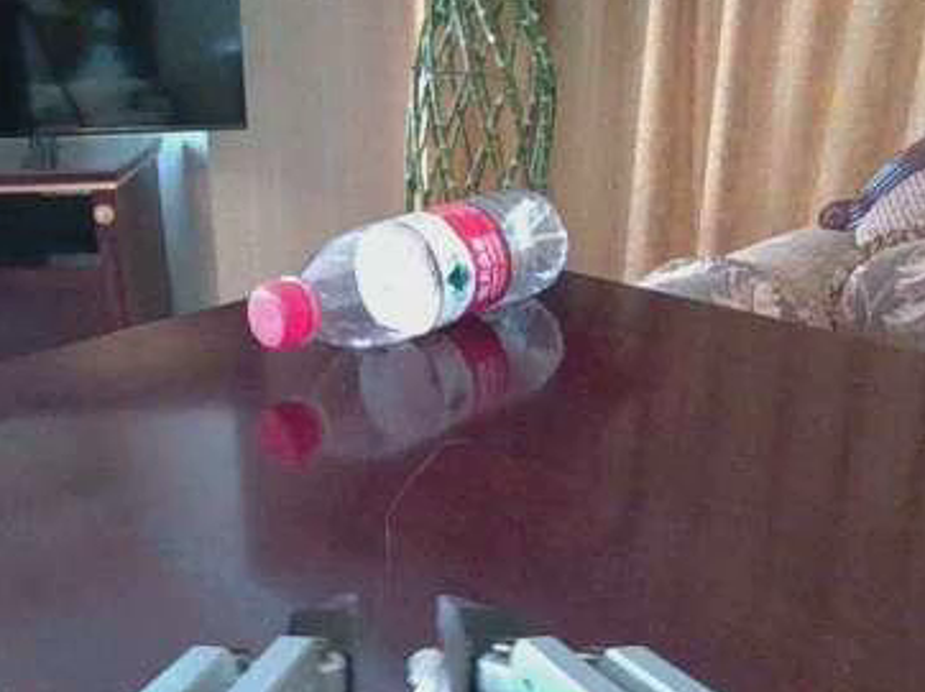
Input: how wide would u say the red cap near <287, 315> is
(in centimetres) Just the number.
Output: 3.3
